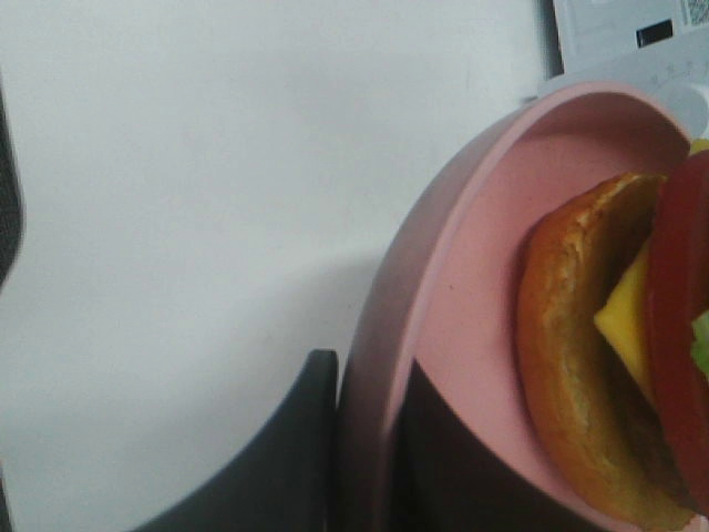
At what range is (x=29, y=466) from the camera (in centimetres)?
21.7

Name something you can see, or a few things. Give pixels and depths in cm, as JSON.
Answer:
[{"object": "plate", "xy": [465, 254], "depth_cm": 14.5}, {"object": "burger", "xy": [598, 366], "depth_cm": 14.0}]

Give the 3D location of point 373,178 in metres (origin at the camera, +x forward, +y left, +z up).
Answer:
(0.323, -0.011, 0.039)

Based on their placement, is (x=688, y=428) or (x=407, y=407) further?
(x=688, y=428)

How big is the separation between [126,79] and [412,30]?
0.595 feet

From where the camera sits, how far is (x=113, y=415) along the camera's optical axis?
0.23m

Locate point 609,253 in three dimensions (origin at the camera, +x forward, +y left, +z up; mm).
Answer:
(146, -67, -2)

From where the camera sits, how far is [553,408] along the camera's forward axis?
0.464ft

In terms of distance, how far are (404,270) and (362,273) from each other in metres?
0.21

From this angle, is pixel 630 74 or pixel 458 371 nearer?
pixel 458 371

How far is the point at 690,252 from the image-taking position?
0.392 feet

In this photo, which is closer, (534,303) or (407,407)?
(407,407)

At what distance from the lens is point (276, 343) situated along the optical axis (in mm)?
281

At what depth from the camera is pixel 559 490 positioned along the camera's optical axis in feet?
0.52

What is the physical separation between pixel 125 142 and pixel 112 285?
0.207ft

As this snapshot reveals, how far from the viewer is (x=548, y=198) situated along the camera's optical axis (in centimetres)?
16.4

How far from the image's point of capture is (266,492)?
0.220ft

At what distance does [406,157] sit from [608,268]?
205mm
